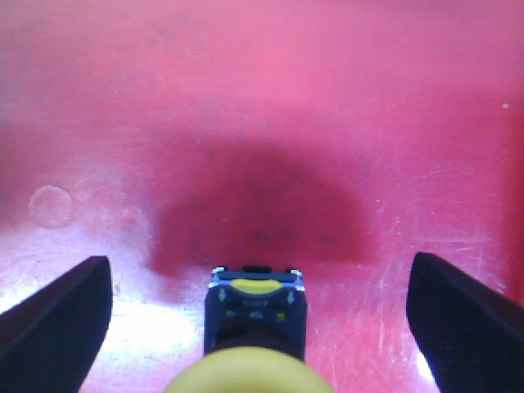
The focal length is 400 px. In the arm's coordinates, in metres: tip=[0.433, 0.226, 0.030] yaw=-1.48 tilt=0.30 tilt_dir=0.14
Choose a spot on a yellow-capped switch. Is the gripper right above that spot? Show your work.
Yellow-capped switch: pixel (255, 315)
Where the gripper would land: (261, 284)
Offset right in the picture ≈ -0.002 m
Offset up in the picture ≈ -0.006 m
Picture right, in the arm's axes = (cos(yaw), sin(yaw)) = (cos(-1.48), sin(-1.48)) = (0.091, -0.996)
Picture up, in the arm's axes = (-sin(yaw), cos(yaw)) = (0.996, 0.091)
Move = offset right · picture right + offset up · picture up = -0.002 · (0.091, -0.996) + (-0.006) · (0.996, 0.091) = (-0.006, 0.001) m
Target = tip + move = (0.433, 0.226) + (-0.006, 0.001) = (0.427, 0.227) m
Length of the move = √((-0.006)² + 0.001²) = 0.006 m
Lined up (within 0.02 m)? 0.006 < 0.02, so yes
